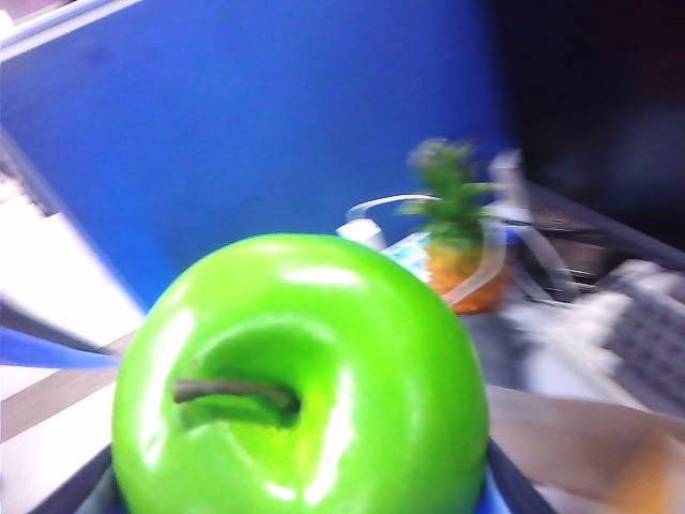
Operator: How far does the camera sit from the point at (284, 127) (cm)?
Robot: 61.4 cm
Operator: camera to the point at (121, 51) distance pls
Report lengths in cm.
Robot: 51.8 cm
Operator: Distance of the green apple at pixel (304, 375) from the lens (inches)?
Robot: 3.5 in
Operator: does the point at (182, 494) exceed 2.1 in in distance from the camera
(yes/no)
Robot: yes
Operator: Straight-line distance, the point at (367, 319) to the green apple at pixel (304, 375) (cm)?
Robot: 1.5 cm
